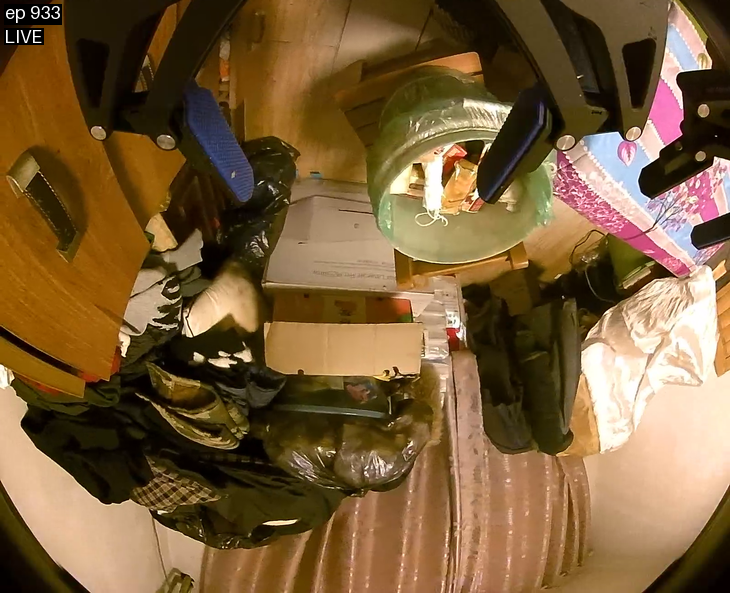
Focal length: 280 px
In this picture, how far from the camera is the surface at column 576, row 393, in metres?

0.958

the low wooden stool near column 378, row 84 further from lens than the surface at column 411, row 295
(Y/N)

N

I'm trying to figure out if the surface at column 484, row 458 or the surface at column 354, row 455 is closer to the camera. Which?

surface at column 354, row 455

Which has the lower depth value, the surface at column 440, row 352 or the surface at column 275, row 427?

surface at column 275, row 427

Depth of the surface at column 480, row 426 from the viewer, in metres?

1.129

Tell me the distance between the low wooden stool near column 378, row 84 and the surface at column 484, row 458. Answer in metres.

1.474

